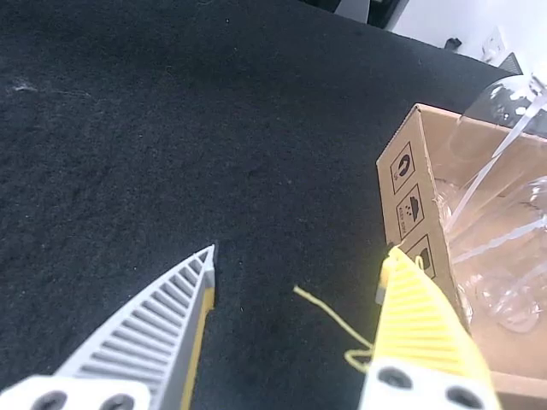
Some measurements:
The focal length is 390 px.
| the point at (115, 225) depth | 7.9in. |
| estimated depth of the point at (101, 80) | 10.3in. |
| proximity winner the point at (350, 55) vs the point at (60, 323) | The point at (60, 323). |
| the point at (157, 113) range from camera | 10.0in. |
| the point at (467, 238) depth estimate | 9.7in. |
